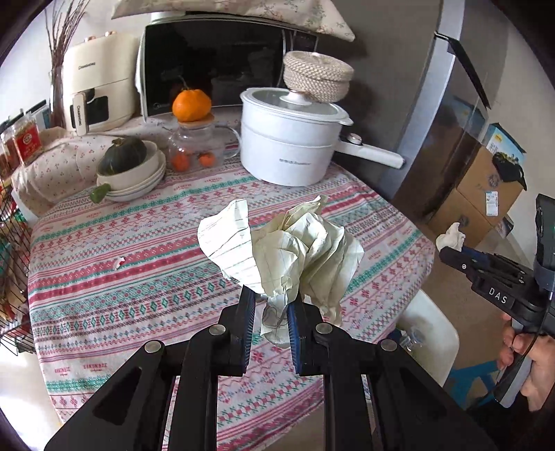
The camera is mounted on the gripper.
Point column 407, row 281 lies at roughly 34.3 cm from the camera.
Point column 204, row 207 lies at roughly 40.1 cm from the camera.
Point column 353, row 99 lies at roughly 58.2 cm from the camera.
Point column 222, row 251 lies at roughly 10.0 cm from the camera.
